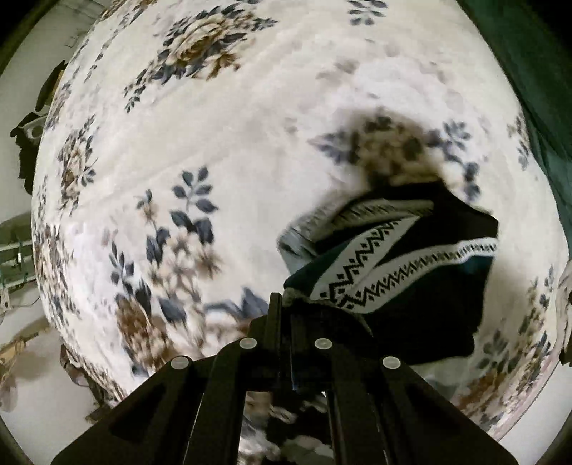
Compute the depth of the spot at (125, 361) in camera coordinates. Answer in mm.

~333 millimetres

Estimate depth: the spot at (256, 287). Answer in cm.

~25 centimetres

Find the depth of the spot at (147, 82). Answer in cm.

~23 centimetres

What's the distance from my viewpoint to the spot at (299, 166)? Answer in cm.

~22 centimetres

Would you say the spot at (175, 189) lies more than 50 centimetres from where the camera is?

no

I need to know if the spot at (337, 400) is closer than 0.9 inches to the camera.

no

